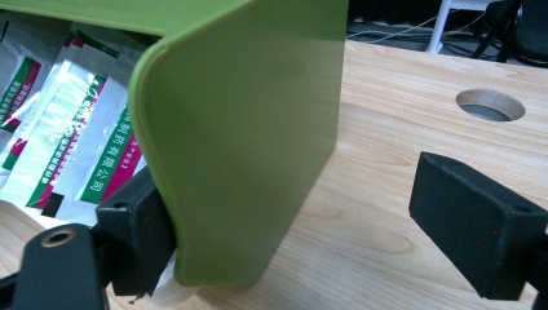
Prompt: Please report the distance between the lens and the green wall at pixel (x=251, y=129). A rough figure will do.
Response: Approx. 10 centimetres

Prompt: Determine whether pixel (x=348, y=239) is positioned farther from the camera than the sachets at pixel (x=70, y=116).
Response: Yes

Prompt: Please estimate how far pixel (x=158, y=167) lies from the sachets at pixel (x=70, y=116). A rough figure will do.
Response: Approx. 8 centimetres

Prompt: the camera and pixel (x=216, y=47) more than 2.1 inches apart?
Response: Yes

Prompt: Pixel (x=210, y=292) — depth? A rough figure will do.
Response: Approx. 15 centimetres

